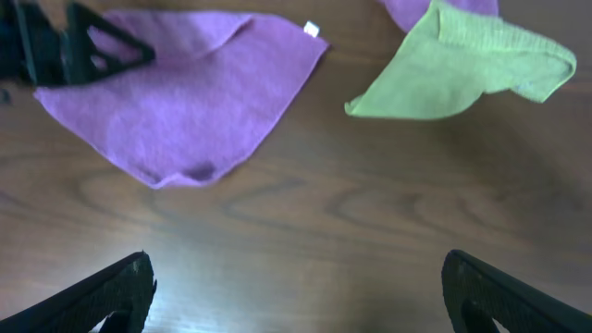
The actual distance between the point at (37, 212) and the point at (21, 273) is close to 0.071 metres.
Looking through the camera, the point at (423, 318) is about 0.361 metres away.
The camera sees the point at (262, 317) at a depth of 0.352 metres.
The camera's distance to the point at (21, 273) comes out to 0.350 metres.
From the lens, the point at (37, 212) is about 0.366 metres away.
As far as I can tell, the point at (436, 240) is 0.384 metres from the camera.
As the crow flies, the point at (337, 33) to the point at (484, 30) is 0.199 metres.
